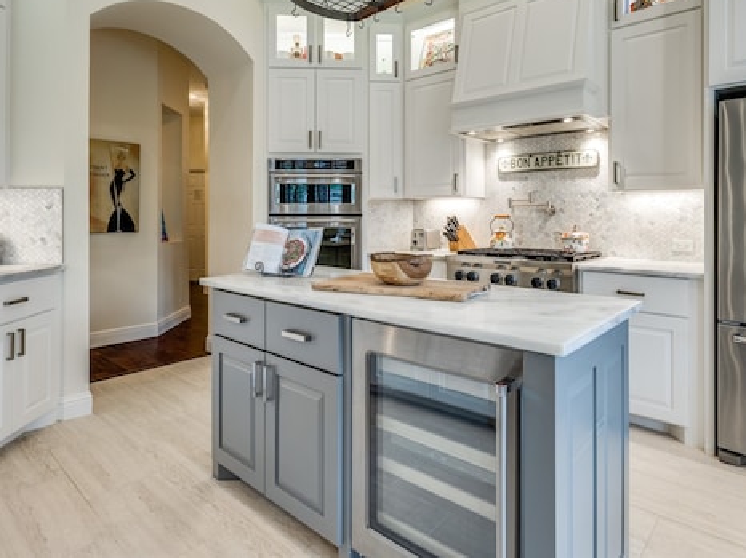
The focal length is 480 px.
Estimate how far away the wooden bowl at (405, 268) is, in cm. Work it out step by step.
Endpoints: (371, 268), (432, 268)
Physical size ≈ 22.7 cm
Apparent size = 432 - 371 = 61 px
Depth = focal length * physical size / apparent size = 480 * 22.7 / 61 = 178.6 cm
